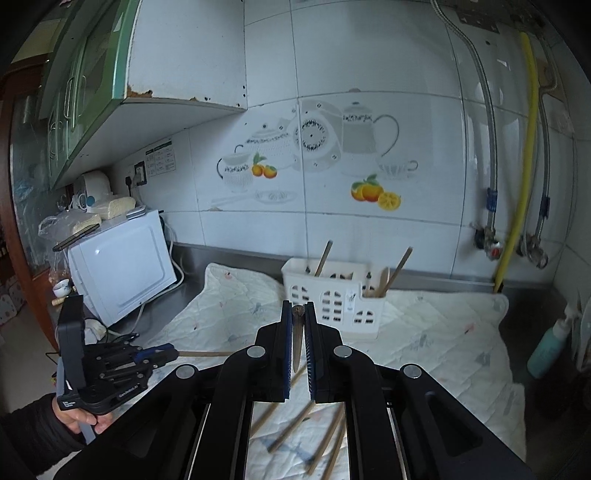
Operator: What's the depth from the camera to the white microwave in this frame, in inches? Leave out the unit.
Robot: 19.1
